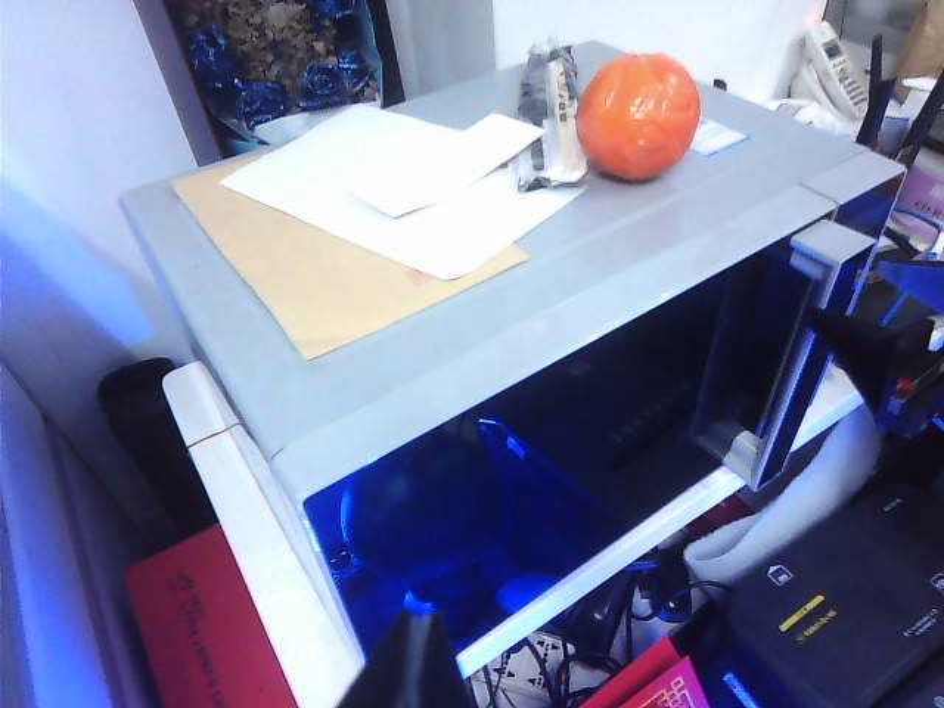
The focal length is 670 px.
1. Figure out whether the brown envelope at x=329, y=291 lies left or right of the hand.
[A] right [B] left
B
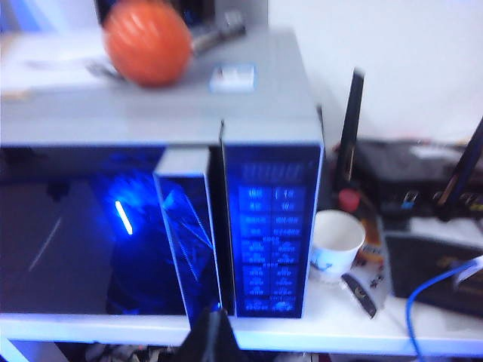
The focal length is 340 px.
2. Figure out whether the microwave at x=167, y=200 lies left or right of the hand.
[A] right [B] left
B
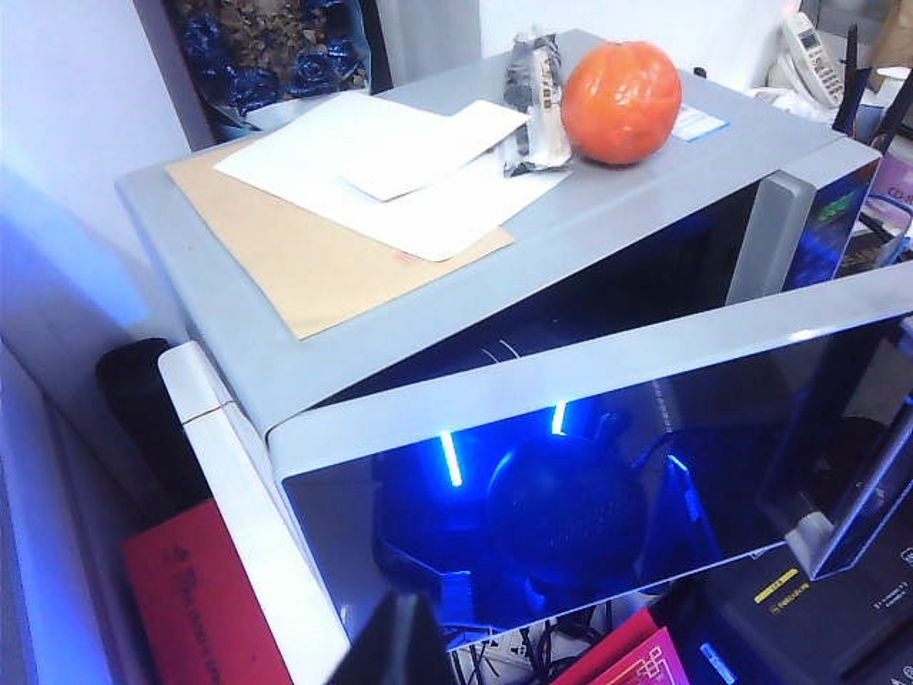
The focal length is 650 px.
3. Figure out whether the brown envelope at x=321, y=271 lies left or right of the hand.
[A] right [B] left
B
